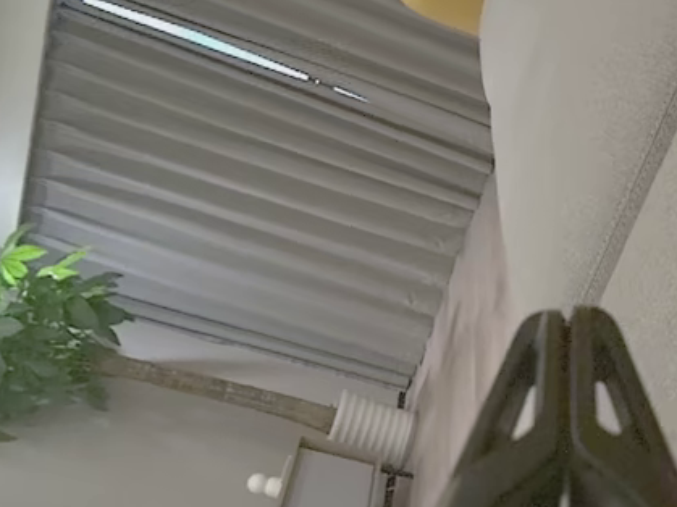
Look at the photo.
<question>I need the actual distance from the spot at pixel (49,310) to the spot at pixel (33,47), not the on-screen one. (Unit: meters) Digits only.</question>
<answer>1.19</answer>
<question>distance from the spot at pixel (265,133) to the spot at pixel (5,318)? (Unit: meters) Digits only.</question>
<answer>1.32</answer>
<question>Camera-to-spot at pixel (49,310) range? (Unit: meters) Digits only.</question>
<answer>3.54</answer>
